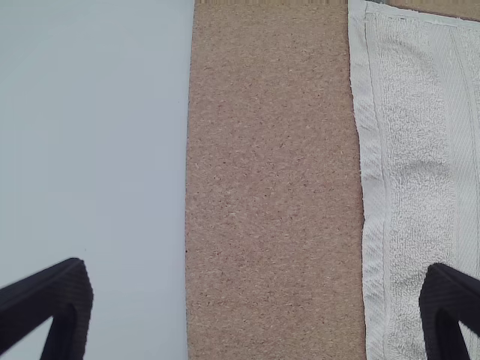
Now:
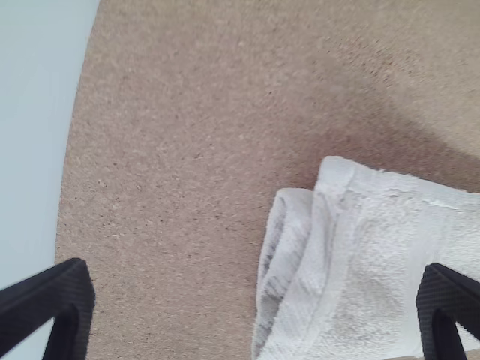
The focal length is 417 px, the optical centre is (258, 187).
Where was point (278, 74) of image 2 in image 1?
[319, 81]
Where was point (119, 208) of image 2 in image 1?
[232, 193]
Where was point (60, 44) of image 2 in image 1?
[168, 92]
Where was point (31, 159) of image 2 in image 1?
[160, 172]
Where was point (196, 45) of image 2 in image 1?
[261, 75]
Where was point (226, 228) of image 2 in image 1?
[314, 191]
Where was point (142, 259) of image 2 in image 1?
[256, 228]
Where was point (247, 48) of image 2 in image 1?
[294, 69]
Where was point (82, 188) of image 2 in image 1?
[203, 185]
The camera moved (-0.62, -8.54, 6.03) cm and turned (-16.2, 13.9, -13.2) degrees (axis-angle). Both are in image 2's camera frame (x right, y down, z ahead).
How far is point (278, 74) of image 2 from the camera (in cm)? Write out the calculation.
Same point in image 1: (319, 81)
Lens distortion: too large to triangulate
Estimated depth ≈ 17.2 cm
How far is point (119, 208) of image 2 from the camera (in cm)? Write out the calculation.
Same point in image 1: (232, 193)
Lens distortion: too large to triangulate
Estimated depth ≈ 17.3 cm
